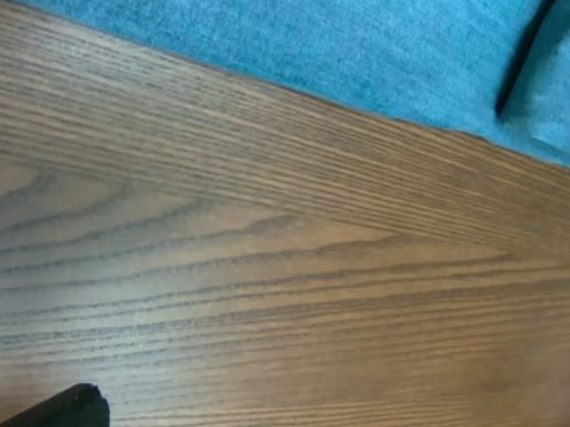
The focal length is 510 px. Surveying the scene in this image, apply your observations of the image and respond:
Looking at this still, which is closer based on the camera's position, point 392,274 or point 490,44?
point 490,44

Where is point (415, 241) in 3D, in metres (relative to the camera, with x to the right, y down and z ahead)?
(0.081, 0.017, 0.305)

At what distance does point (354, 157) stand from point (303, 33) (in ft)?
0.22

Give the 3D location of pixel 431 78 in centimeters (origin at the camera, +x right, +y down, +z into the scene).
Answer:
(7.8, -7.1, 26.5)

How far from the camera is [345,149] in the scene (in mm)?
264

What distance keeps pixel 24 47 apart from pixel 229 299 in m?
0.14

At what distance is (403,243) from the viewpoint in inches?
11.88

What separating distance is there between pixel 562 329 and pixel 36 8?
42.8 cm

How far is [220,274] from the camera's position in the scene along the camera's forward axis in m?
0.26

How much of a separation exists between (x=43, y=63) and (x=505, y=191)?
0.27 meters

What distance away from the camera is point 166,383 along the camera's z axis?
272 millimetres

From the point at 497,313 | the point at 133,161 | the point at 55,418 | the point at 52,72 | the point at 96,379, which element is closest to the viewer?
the point at 55,418

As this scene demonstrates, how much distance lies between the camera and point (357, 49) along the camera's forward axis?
9.64 inches

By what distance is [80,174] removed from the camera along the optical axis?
22.1 cm

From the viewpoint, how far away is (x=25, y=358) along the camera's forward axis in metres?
0.24

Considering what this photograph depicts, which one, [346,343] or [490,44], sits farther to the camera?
[346,343]

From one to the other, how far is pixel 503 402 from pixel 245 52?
1.182ft

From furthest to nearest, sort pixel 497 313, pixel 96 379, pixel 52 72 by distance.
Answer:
pixel 497 313
pixel 96 379
pixel 52 72

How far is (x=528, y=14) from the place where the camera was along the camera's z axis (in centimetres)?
27.6

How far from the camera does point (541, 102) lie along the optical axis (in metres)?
0.27

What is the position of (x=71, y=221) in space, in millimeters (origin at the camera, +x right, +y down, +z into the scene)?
(-88, 4, 226)

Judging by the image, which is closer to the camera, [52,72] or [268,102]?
[52,72]

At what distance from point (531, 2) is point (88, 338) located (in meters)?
0.29
